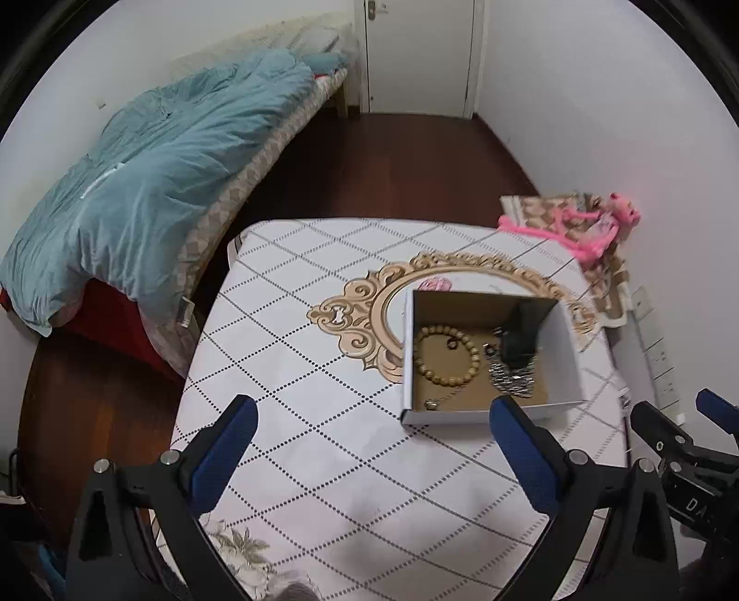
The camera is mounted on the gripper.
The distance between the lens and the spot at (504, 486) is 23.1 cm.
The distance between the lens and the spot at (369, 129) is 171.0 cm.
The spot at (407, 238) sits 41.8 cm from the camera.
The spot at (435, 140) has a depth from the camera of 159.7 cm.
The distance from the camera to the spot at (302, 474) comes out to 24.7 cm.
